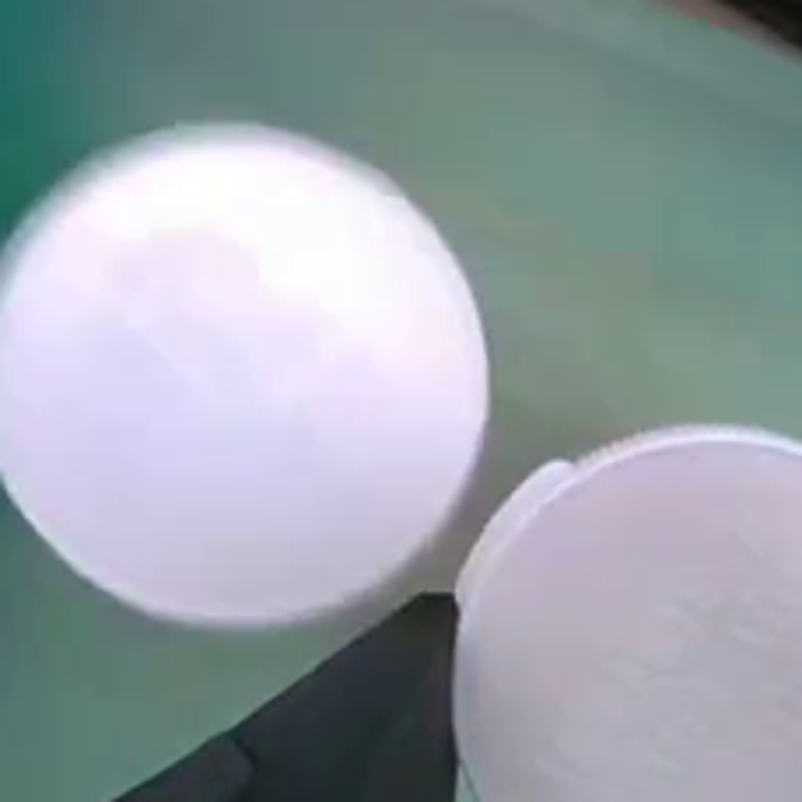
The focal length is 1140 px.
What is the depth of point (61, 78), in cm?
16.5
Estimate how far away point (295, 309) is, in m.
0.108
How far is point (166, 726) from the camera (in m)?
0.163
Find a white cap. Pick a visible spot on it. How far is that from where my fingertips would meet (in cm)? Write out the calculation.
Where the fingertips would meet: pixel (667, 630), depth ≈ 10.9 cm
White cap: pixel (232, 334), depth ≈ 10.7 cm
Forward = object depth - fingertip depth = 10.7 - 10.9 = -0.2 cm
Right of the fingertips ≈ -4.1 cm
Down from the fingertips ≈ -2.8 cm
Total distance = sqrt(forward^2 + right^2 + down^2) = sqrt((-0.2)^2 + (-4.1)^2 + (-2.8)^2) = 5.0 cm
